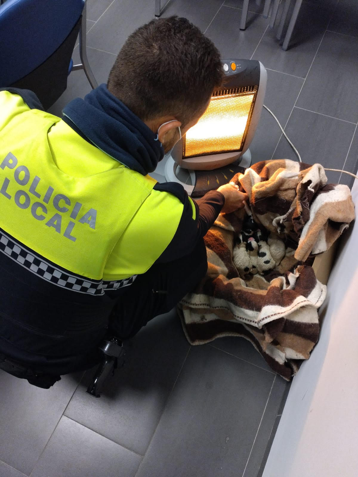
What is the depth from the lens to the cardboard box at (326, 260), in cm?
141.3
